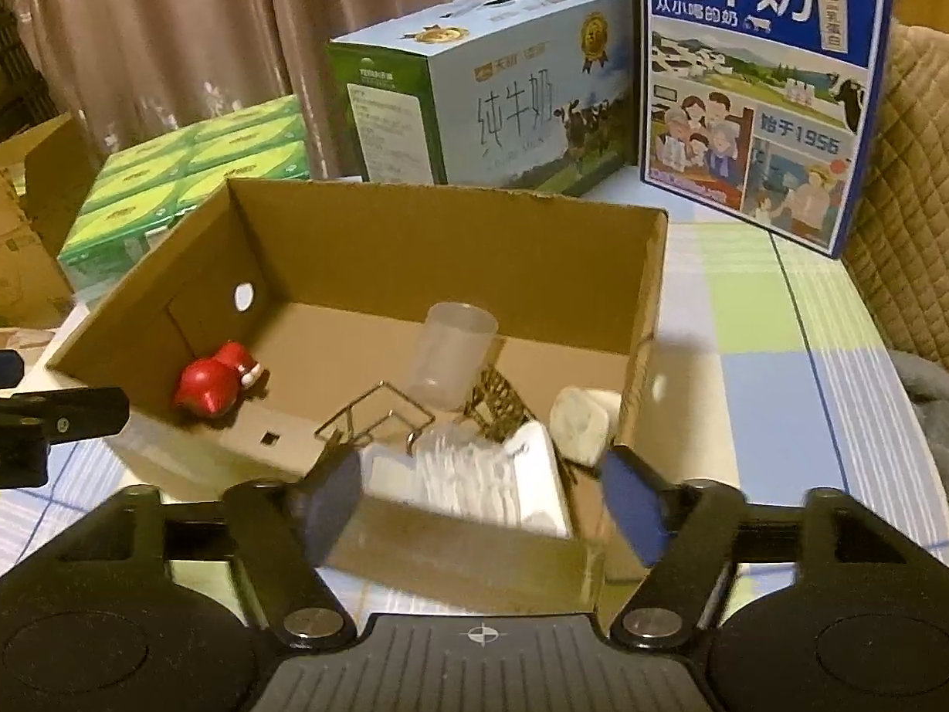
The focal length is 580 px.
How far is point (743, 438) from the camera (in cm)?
35.0
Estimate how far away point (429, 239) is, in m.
0.395
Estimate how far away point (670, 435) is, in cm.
36.0
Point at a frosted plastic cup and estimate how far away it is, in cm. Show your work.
Pixel: (455, 339)
Endpoints: (430, 408), (468, 304)
Apparent size = √((468 − 430)² + (408 − 304)²) = 111 px
Actual size ≈ 8.0 cm
Distance = focal length × actual size / apparent size = 580 × 8.0 / 111 = 41.8 cm
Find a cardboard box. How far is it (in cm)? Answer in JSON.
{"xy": [506, 85], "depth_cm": 42.9}
